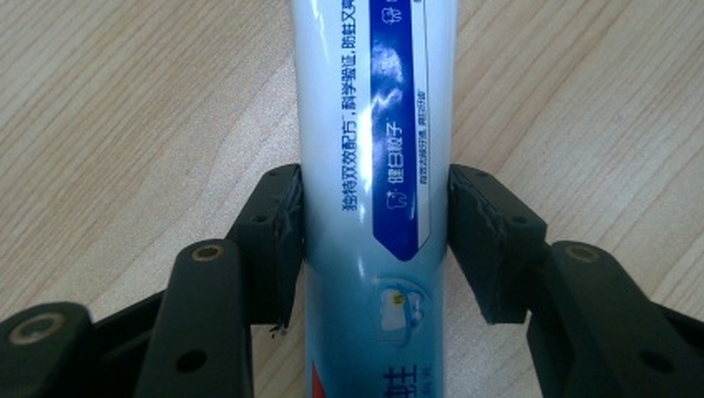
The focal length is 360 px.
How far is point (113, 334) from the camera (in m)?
0.063
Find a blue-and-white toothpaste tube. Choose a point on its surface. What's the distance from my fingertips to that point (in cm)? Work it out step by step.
Where the fingertips would meet: pixel (384, 205), depth: about 11.2 cm
Blue-and-white toothpaste tube: pixel (374, 45), depth: about 8.1 cm
Ahead = object depth - fingertip depth = 8.1 - 11.2 = -3.1 cm
Right of the fingertips: about -0.5 cm
Down from the fingertips: about -3.7 cm
Total distance = sqrt(ahead^2 + right^2 + down^2) = sqrt((-3.1)^2 + (-0.5)^2 + (-3.7)^2) = 4.9 cm
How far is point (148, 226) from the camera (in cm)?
11.4
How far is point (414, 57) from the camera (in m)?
0.082
